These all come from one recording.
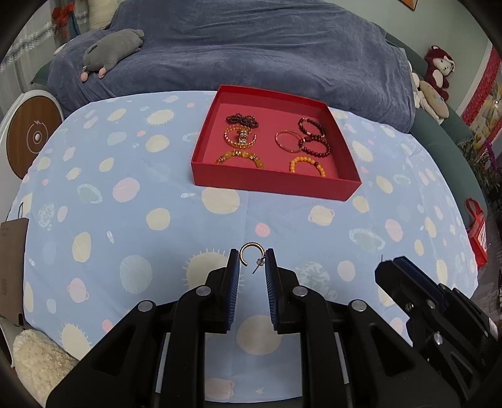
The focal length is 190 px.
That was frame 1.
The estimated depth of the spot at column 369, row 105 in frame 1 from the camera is eighty-one centimetres.
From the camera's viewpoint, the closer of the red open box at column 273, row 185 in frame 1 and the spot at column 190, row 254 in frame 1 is the spot at column 190, row 254 in frame 1.
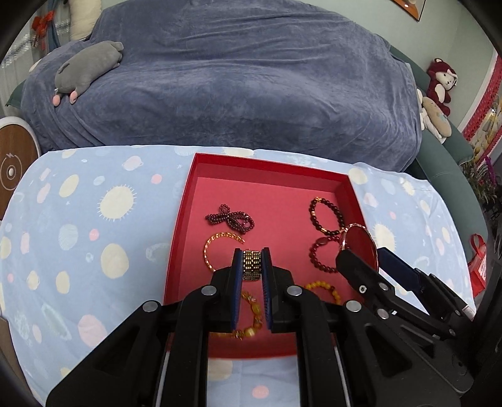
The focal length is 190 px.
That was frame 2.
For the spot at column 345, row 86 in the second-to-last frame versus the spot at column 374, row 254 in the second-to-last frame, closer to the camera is the spot at column 374, row 254 in the second-to-last frame.
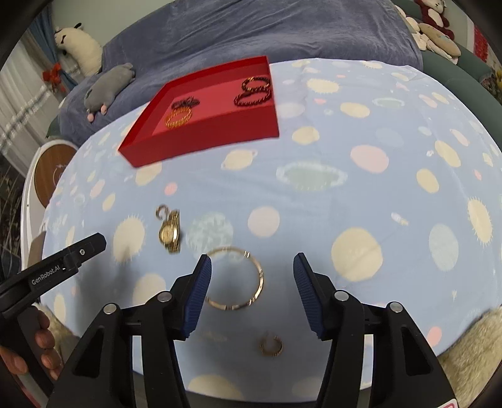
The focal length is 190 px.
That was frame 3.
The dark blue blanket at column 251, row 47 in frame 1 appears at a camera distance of eighty-three centimetres.
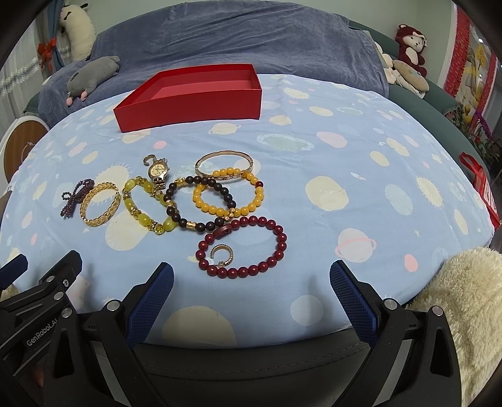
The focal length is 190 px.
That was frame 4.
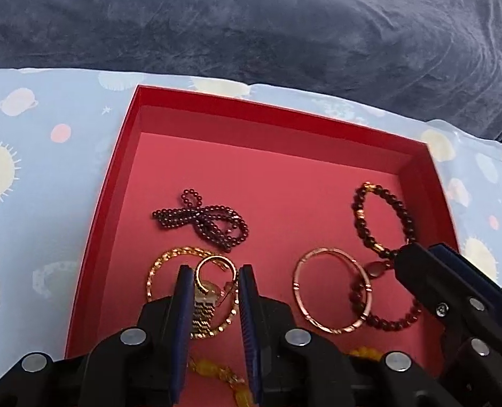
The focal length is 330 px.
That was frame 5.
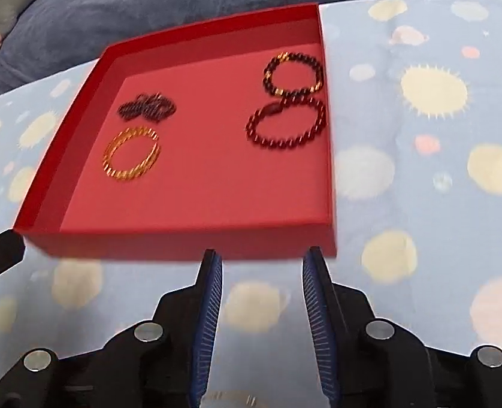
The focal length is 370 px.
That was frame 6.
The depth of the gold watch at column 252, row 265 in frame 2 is twelve centimetres.
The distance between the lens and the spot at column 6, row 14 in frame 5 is forty-seven centimetres.
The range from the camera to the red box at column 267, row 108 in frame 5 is twenty-two centimetres.
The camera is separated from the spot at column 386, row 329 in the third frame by five centimetres.
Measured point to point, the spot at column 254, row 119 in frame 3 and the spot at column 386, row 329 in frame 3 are twenty-two centimetres apart.
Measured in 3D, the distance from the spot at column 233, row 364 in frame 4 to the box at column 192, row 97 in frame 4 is thirty-one centimetres.
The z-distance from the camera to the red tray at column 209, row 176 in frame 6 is twenty-nine centimetres.
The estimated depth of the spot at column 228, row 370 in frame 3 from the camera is twelve centimetres.
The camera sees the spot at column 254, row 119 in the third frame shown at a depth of twenty-one centimetres.
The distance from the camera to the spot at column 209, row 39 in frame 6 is thirty-six centimetres.
